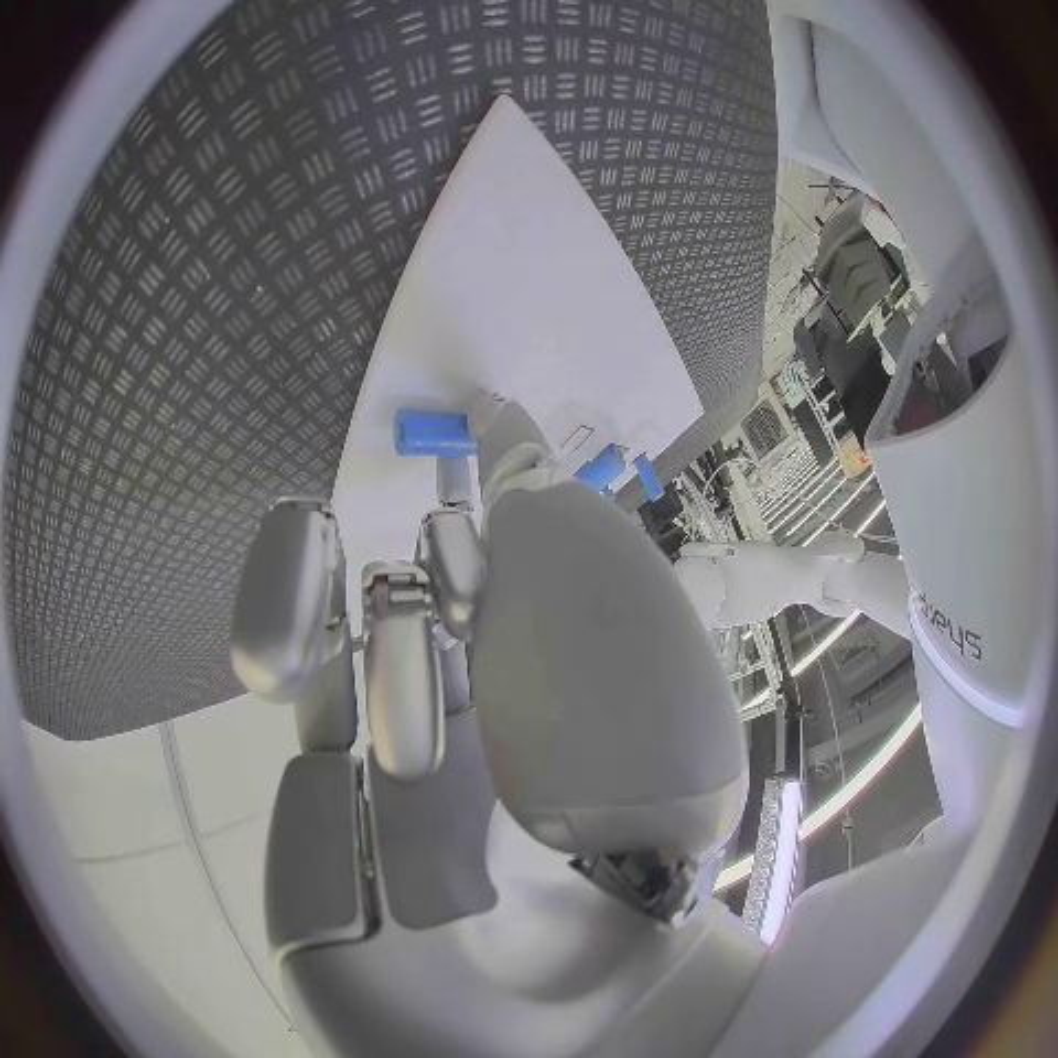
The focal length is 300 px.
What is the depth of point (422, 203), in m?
0.063
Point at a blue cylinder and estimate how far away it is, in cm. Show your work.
Position in the image: (441, 435)
Edge pixels: (435, 413), (435, 455)
Span in the image = 455 - 413 = 42 px
True span: about 1.7 cm
Distance from the camera = focal length * true span / span in the image = 300 * 1.7 / 42 = 12.1 cm
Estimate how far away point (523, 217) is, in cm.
7.7
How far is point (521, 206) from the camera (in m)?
0.073
